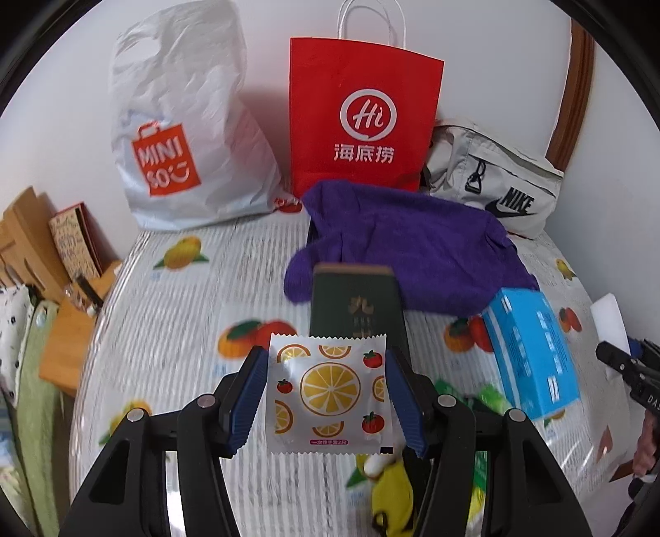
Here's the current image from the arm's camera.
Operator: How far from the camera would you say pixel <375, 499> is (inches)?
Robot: 5.5
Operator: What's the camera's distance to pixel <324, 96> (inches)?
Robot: 11.0
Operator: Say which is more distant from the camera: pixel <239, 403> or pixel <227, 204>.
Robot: pixel <227, 204>
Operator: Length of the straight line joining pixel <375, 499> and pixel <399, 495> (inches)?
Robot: 0.8
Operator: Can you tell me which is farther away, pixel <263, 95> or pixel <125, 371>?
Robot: pixel <263, 95>
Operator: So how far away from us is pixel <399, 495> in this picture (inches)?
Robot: 5.2
